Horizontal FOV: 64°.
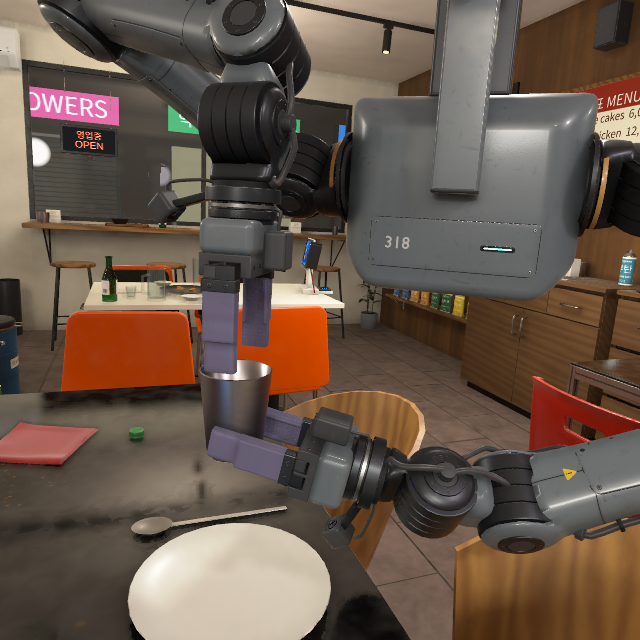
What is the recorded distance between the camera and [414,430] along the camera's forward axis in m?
1.02

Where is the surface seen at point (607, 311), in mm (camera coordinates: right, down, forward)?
(1486, -44, 2667)

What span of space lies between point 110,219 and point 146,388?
4.02m

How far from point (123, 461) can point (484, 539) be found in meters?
0.60

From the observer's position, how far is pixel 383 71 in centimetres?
501.7

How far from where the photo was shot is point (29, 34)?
4.25m

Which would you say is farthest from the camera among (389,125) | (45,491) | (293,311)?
(293,311)

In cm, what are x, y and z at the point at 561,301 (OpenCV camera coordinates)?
(135.6, -10.4, 289.5)

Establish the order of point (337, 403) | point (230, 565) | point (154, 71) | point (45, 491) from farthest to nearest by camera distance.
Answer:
point (337, 403)
point (45, 491)
point (154, 71)
point (230, 565)

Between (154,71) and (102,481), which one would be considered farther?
(102,481)

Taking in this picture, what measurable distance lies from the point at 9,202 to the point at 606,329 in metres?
4.64

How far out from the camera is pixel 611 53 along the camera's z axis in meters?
3.05

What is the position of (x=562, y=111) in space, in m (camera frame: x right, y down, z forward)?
(0.301, -0.259, 0.640)

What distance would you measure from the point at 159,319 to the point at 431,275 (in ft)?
4.60

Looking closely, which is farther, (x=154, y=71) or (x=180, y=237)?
(x=180, y=237)

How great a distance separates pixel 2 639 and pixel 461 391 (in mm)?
3438

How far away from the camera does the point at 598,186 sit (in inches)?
24.92

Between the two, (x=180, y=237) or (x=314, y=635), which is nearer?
(x=314, y=635)

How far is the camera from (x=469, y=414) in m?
3.23

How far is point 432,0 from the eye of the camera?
10.991 feet

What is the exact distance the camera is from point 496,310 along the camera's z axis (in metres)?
3.41

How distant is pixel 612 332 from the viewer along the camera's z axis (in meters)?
2.71

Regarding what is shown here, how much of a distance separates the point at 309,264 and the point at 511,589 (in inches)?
83.26
